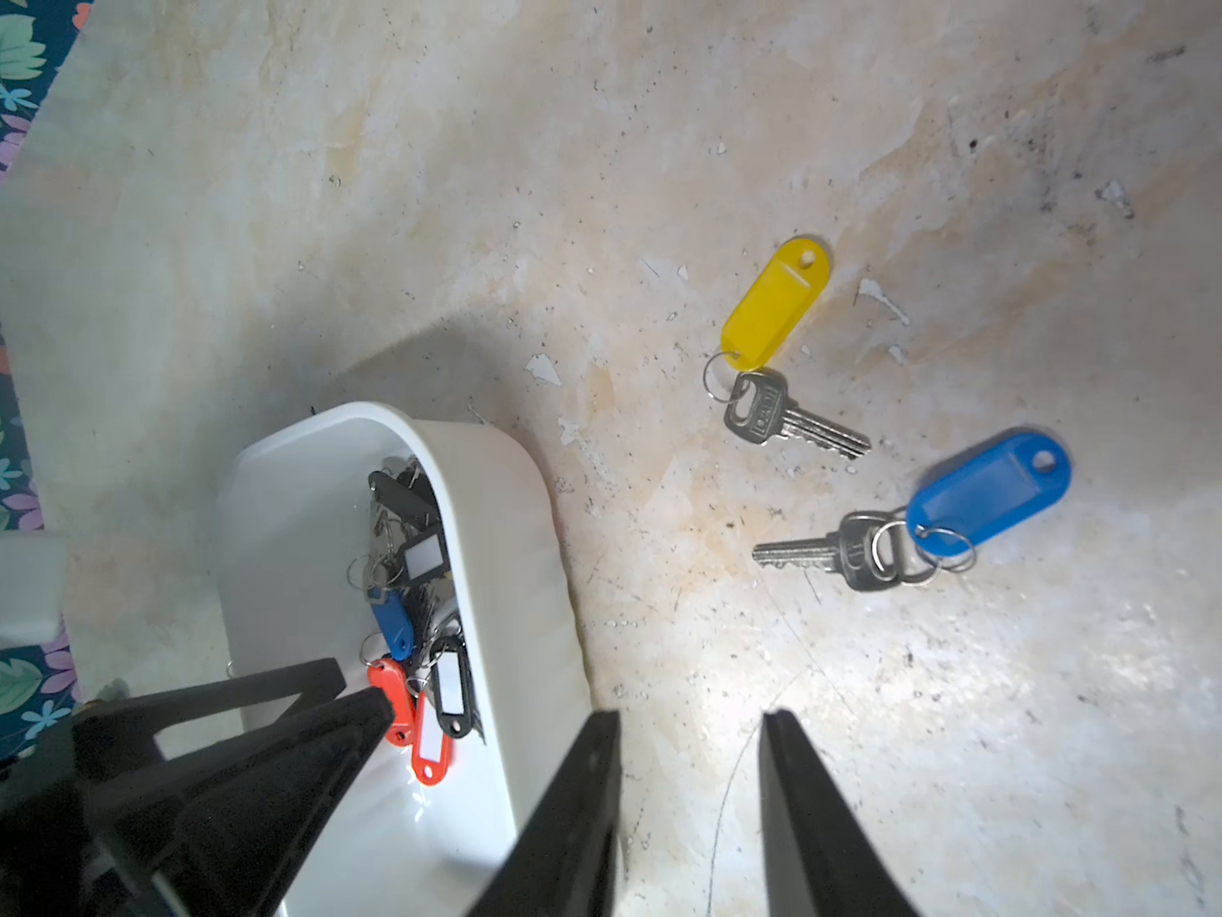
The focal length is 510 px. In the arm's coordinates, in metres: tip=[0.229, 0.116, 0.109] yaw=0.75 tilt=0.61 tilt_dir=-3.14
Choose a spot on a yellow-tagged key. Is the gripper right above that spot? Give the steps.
Yellow-tagged key: at (787, 288)
Going straight down, the gripper lands at: (799, 583)
Error right in the picture ≈ -0.006 m
Error up in the picture ≈ 0.098 m
Picture right, in the arm's axes = (cos(yaw), sin(yaw)) = (cos(0.75), sin(0.75)) = (0.732, 0.682)
Picture up, in the arm's axes = (-sin(yaw), cos(yaw)) = (-0.682, 0.732)
Move = error right · picture right + error up · picture up = -0.006 · (0.732, 0.682) + 0.098 · (-0.682, 0.732) = (-0.071, 0.068) m
New position = tip + move = (0.229, 0.116) + (-0.071, 0.068) = (0.158, 0.184) m
Distance to move = √((-0.071)² + 0.068²) = 0.098 m
Lined up (within 0.02 m)? 0.098 ≥ 0.02, so no
